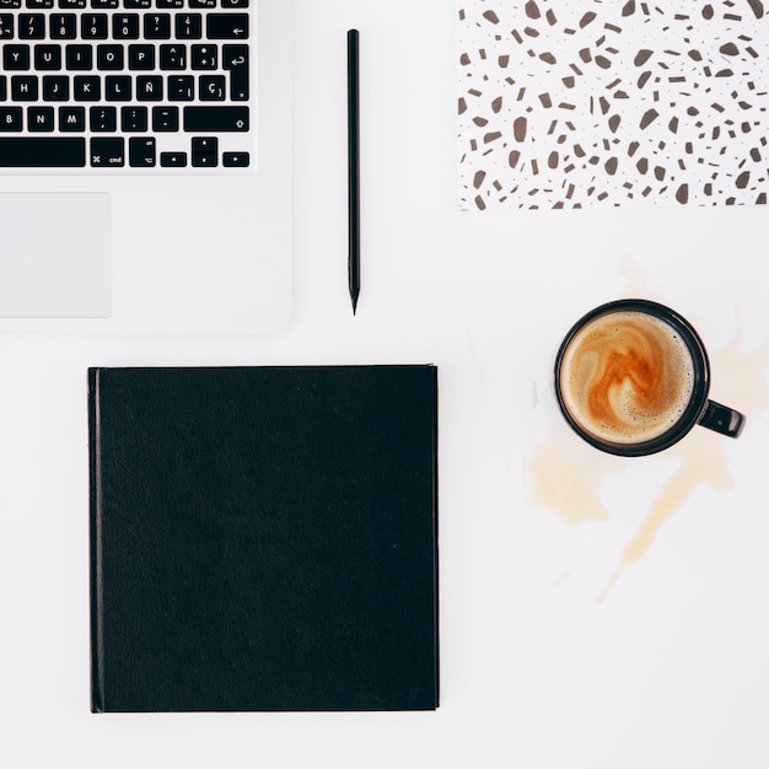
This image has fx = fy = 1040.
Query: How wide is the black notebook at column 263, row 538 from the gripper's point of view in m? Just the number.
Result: 0.21
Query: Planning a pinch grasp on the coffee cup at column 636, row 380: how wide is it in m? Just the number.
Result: 0.09
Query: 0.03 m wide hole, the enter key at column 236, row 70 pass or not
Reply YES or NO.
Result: YES
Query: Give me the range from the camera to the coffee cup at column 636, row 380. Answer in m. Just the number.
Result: 0.63
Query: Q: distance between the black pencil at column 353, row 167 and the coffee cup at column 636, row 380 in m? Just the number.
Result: 0.22
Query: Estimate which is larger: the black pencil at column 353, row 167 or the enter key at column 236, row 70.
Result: black pencil
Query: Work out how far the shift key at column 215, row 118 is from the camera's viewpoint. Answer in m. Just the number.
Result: 0.62
